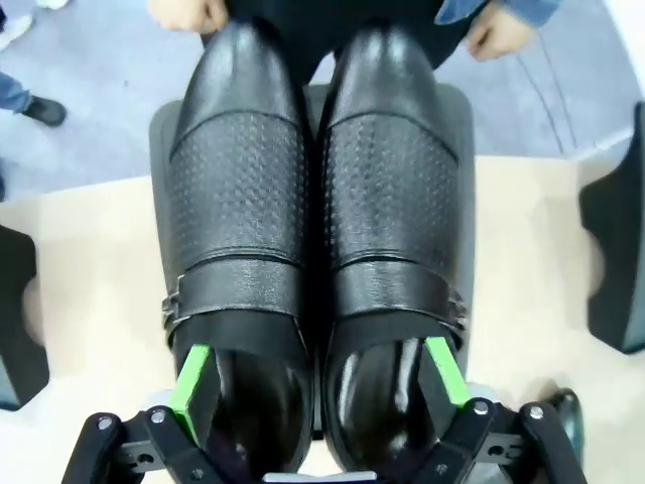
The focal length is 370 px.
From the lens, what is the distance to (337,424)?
0.439 ft

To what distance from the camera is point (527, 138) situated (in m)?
1.136

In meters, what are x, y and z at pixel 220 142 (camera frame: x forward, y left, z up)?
(0.162, 0.047, 0.049)

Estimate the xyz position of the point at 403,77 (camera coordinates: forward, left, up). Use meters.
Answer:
(0.170, -0.042, 0.087)

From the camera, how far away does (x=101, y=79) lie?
125.0 cm

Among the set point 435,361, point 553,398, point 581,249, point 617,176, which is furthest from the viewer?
point 581,249

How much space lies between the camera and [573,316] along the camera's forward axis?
1.082 feet

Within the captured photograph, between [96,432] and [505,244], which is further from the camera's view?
[505,244]

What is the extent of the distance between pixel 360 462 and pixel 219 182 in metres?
0.135

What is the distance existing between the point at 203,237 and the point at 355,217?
67 millimetres

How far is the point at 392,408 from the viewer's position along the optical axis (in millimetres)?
131

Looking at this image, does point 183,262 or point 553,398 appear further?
point 553,398

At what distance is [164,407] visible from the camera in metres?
0.094

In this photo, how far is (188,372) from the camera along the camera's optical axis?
112mm

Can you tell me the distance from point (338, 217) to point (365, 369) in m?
0.068

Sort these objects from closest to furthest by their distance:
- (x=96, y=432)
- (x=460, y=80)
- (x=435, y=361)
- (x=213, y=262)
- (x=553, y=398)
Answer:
(x=96, y=432), (x=435, y=361), (x=213, y=262), (x=553, y=398), (x=460, y=80)

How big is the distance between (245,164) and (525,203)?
30.1 centimetres

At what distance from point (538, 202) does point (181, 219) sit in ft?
1.123

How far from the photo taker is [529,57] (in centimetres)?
116.0

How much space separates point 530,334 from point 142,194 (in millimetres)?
416

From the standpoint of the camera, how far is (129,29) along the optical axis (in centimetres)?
126.1

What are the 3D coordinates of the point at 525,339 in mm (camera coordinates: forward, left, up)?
(327, -209, -94)

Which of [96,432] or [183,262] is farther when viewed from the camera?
[183,262]
